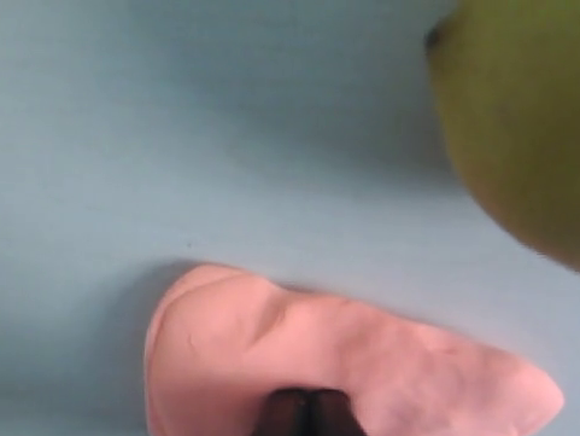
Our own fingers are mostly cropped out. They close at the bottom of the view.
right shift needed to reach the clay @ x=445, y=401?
yep
